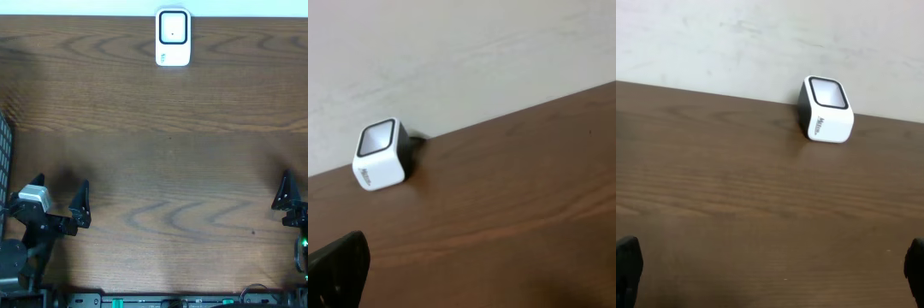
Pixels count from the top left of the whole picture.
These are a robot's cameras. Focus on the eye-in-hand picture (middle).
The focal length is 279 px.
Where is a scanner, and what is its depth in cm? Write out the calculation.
Position in the image: (382, 154)
Edge pixels: (351, 165), (411, 144)
Size in the image = √((411 - 351)² + (165 - 144)²) = 64 px
Real size ≈ 11.5 cm
Distance from the camera = focal length × real size / size in the image = 279 × 11.5 / 64 = 50.1 cm
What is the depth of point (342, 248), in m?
0.080
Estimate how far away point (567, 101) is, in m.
0.549
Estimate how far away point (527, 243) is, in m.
0.299
